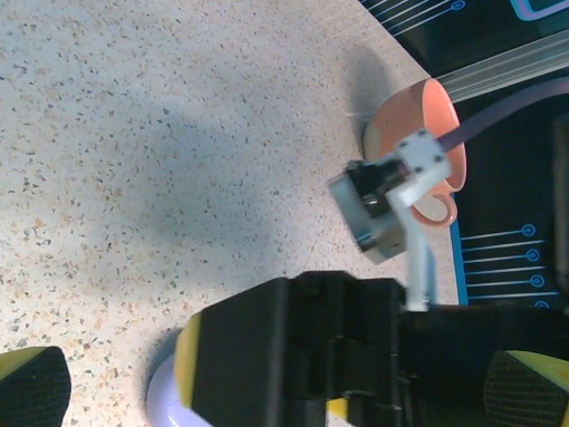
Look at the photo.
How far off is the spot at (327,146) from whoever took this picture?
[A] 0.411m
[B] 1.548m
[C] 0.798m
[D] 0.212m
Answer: [A] 0.411m
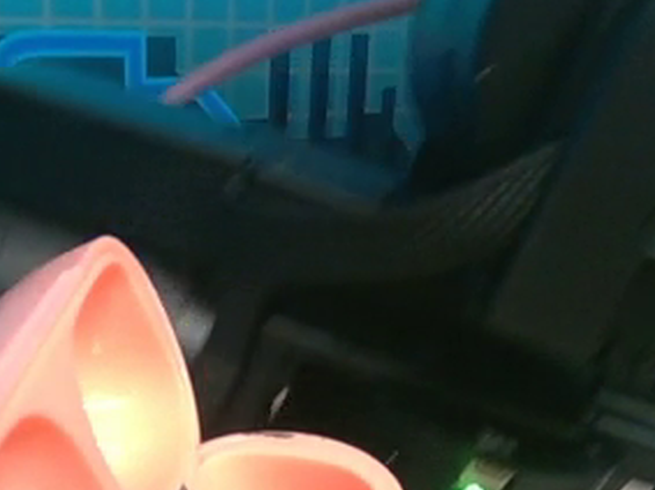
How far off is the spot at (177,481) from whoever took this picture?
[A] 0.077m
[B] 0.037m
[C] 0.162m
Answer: [A] 0.077m
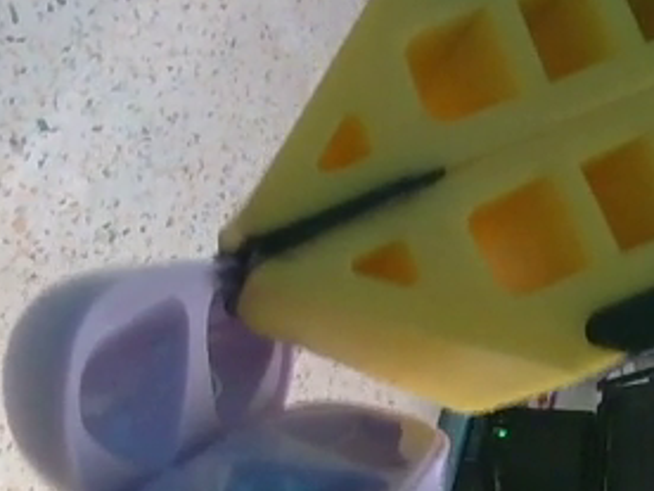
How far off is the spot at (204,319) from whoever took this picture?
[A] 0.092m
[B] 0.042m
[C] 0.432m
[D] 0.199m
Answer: [A] 0.092m
